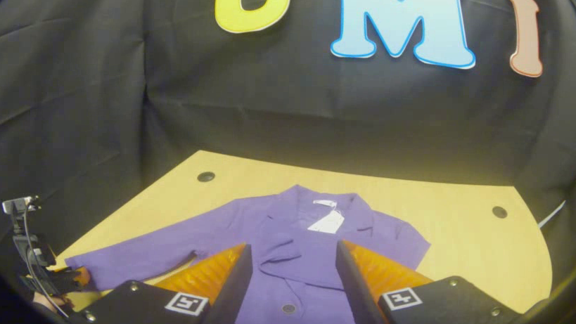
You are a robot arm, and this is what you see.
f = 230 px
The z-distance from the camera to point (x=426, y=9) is 12.7 in.
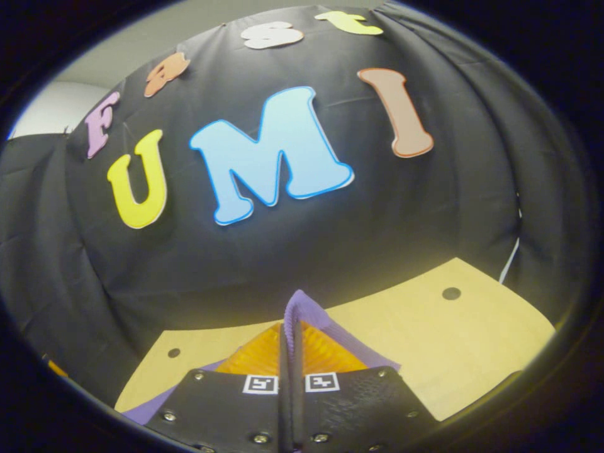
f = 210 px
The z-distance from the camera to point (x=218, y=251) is 18.9 in.
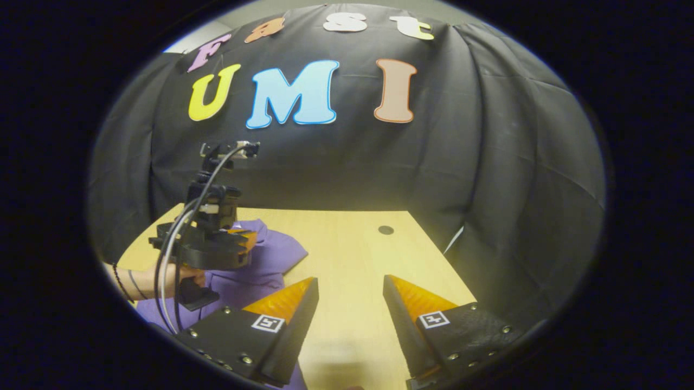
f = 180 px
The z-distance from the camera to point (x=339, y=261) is 15.5 in.
